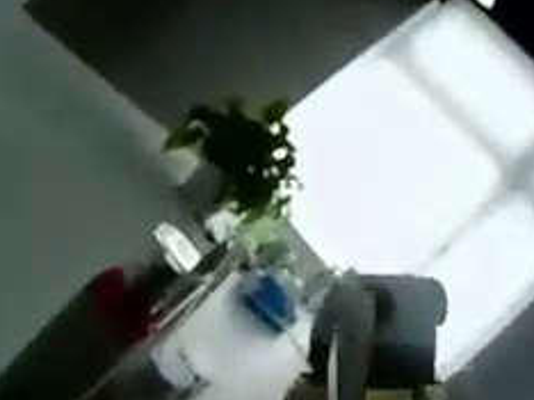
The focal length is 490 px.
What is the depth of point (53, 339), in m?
0.213
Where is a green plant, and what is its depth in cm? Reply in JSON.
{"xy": [249, 149], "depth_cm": 130.2}
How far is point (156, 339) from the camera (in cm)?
23.5
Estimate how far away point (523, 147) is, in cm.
264.5
